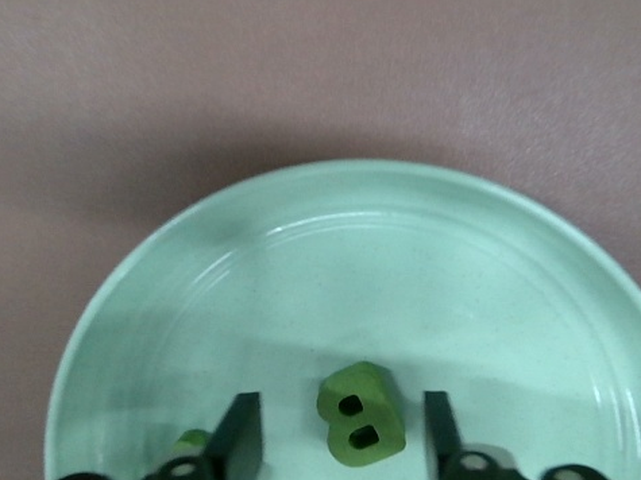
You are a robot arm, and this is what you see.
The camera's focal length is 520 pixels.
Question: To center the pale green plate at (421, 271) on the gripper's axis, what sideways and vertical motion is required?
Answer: 26 millimeters right, then 45 millimeters up

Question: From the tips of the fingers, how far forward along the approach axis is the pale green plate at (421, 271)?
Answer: 9 millimeters

